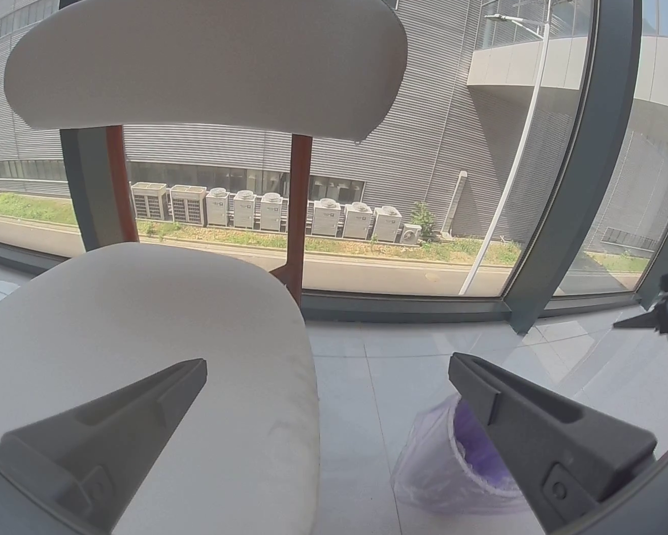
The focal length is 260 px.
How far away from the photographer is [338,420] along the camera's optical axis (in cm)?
59.7

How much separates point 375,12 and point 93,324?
0.390 meters

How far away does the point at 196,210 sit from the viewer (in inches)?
27.31

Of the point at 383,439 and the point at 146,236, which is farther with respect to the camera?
the point at 146,236

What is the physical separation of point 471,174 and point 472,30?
1.316 ft

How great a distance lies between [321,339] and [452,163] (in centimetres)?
63.9

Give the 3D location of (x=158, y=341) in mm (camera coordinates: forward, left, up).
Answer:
(223, 167, -76)

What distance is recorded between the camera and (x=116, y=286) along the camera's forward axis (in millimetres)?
262

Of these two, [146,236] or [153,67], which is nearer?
[153,67]

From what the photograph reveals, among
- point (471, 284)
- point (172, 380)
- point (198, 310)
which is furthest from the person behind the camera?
point (471, 284)

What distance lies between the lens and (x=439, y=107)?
0.588m

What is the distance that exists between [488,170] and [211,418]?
864 mm

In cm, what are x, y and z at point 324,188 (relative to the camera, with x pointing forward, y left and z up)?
(70.1, 2.5, 21.5)

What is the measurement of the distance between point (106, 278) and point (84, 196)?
413 mm

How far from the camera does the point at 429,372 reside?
74.6 centimetres

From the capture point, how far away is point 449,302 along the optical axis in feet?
3.110

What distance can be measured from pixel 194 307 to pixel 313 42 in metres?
0.281

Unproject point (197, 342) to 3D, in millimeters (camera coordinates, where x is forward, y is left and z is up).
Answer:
(233, 129, -75)

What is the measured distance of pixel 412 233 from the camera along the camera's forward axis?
0.808 metres

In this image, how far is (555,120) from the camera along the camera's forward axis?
60.9 cm

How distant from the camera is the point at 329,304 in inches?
33.44

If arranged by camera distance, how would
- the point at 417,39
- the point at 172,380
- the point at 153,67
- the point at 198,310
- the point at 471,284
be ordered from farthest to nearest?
the point at 471,284
the point at 417,39
the point at 198,310
the point at 153,67
the point at 172,380

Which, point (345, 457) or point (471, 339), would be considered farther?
point (471, 339)
